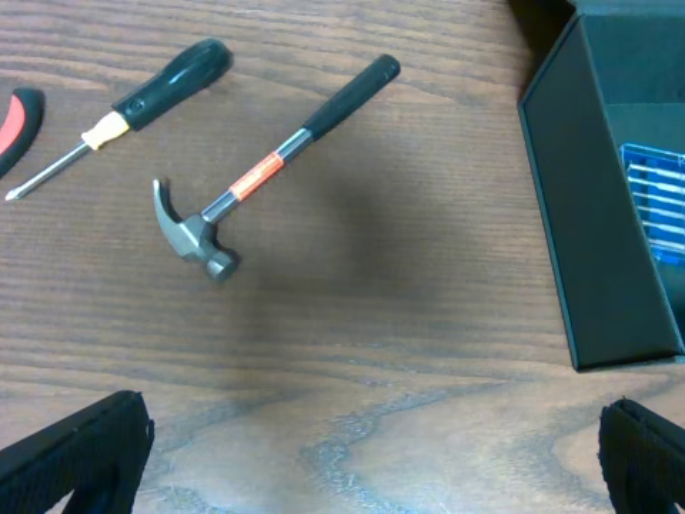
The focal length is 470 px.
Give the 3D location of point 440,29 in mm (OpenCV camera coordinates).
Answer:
(70, -161, 323)

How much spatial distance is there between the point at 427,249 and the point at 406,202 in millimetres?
32

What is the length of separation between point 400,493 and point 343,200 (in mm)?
162

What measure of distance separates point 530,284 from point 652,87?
16.3 cm

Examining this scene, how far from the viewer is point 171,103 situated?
29.0 cm

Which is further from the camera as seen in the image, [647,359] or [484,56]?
[484,56]

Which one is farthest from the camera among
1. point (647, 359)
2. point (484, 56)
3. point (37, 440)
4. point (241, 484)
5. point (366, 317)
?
point (484, 56)

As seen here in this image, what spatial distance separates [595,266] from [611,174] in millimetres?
47

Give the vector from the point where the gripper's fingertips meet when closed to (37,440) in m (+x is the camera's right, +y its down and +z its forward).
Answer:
(-0.052, -0.006, -0.022)

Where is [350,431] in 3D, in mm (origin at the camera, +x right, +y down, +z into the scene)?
(4, 90, 238)

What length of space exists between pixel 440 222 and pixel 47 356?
0.222 metres

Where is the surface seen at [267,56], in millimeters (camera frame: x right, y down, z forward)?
(-49, -132, 309)

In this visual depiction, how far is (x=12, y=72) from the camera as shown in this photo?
29.7cm

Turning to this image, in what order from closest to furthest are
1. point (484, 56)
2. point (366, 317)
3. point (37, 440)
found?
1. point (37, 440)
2. point (366, 317)
3. point (484, 56)

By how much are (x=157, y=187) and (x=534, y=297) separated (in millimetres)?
225

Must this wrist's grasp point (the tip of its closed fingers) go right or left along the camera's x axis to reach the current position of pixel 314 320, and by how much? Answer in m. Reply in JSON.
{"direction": "left", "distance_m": 0.021}

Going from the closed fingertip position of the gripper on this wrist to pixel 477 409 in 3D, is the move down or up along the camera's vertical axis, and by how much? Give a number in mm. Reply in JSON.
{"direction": "down", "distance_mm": 48}

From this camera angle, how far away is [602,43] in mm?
252

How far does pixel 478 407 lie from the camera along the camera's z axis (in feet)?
0.798

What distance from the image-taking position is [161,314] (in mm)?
253

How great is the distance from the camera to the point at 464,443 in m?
0.237

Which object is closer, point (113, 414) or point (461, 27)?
point (113, 414)

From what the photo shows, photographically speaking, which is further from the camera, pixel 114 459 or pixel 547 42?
pixel 547 42

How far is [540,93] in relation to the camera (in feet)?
0.909

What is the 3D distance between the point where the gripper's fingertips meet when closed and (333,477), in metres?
0.156

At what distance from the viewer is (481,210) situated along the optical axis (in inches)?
11.02

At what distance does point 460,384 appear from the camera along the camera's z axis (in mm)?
247
